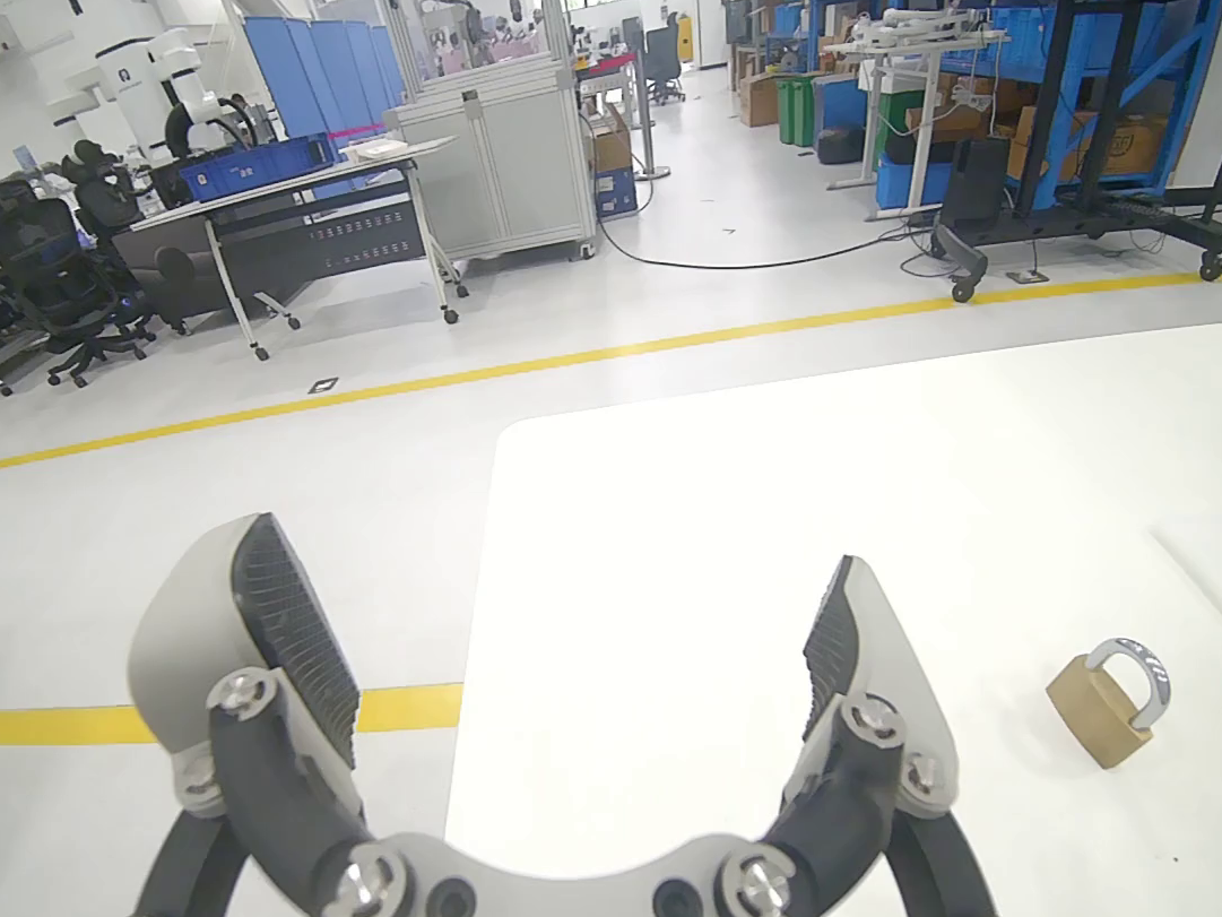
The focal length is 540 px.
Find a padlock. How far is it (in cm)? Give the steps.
Location: (1100, 708)
Edge pixels: (1084, 655), (1149, 739)
Apparent size = √((1149 − 1084)² + (739 − 655)²) = 106 px
Physical size ≈ 4.4 cm
Distance = focal length × physical size / apparent size = 540 × 4.4 / 106 = 22.4 cm
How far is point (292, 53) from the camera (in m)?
5.202
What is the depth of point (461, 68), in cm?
262.0
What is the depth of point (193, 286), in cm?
321.6
